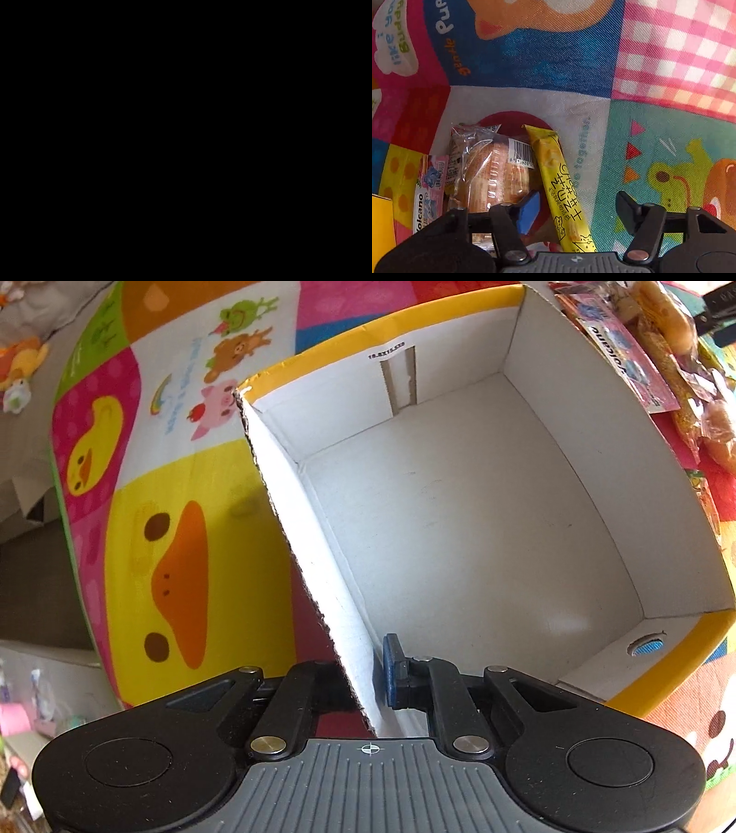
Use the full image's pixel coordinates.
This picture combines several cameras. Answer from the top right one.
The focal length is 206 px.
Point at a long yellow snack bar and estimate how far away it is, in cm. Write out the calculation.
Position in the image: (559, 178)
Endpoints: (545, 193), (572, 184)
Apparent size = √((572 − 545)² + (193 − 184)²) = 28 px
Physical size ≈ 2.4 cm
Depth = focal length × physical size / apparent size = 206 × 2.4 / 28 = 17.7 cm
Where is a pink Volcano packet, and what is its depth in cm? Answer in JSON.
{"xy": [430, 189], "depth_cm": 17.1}
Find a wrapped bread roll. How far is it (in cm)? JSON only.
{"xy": [491, 175], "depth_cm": 14.2}
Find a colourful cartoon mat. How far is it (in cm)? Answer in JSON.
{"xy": [699, 41], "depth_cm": 13.1}
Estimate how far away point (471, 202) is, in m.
0.13
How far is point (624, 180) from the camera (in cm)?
18.7
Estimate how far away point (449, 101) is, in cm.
22.2
